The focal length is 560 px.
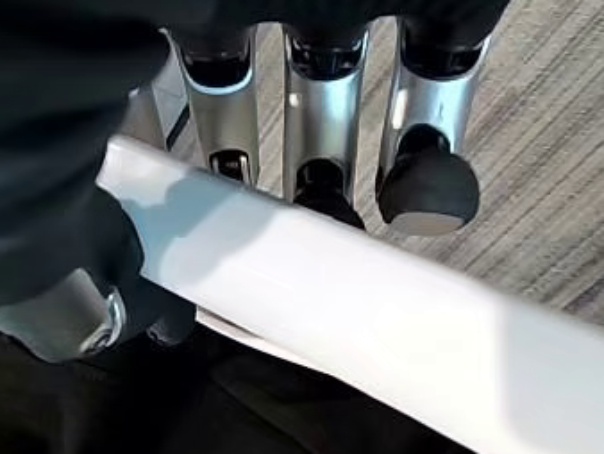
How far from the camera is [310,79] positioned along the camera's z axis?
4.83 inches

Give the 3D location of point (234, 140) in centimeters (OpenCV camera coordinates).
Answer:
(-1.6, -2.1, 14.2)

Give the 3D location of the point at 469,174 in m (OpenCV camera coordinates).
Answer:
(0.033, -0.010, 0.119)

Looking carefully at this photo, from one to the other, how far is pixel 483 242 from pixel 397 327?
0.691 meters

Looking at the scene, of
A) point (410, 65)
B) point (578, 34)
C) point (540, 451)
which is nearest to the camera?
point (540, 451)

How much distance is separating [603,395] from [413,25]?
0.065 metres

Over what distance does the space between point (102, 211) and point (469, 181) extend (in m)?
0.072

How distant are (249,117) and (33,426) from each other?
0.099m

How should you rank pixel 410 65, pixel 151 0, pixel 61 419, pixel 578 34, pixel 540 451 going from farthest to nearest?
pixel 578 34
pixel 61 419
pixel 410 65
pixel 540 451
pixel 151 0

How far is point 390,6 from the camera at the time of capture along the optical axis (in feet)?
0.289

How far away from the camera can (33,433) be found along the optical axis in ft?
0.462

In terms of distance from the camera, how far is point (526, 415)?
0.250 ft

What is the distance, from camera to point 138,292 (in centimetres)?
9.5

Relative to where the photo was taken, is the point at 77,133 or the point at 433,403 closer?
the point at 77,133

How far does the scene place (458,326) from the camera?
81mm

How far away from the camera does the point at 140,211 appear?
0.103 metres

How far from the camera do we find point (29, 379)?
14.9 cm

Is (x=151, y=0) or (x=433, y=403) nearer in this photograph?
(x=151, y=0)

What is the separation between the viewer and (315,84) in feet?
0.407

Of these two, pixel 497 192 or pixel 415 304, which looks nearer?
pixel 415 304

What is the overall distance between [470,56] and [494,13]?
1.4cm

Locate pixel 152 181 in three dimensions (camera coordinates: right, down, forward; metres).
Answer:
(-0.028, -0.008, 0.107)
